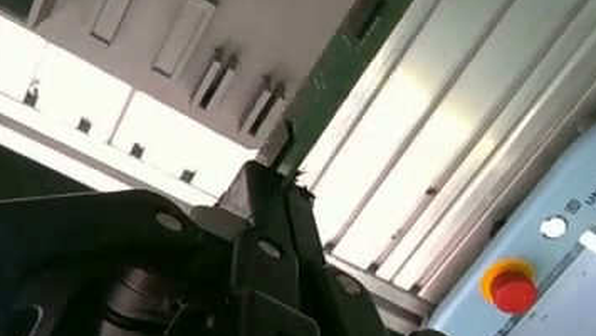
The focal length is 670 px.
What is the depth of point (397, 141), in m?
0.462
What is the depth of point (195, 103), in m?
0.421
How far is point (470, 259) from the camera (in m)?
0.506
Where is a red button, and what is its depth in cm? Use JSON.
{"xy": [514, 293], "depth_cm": 44.9}
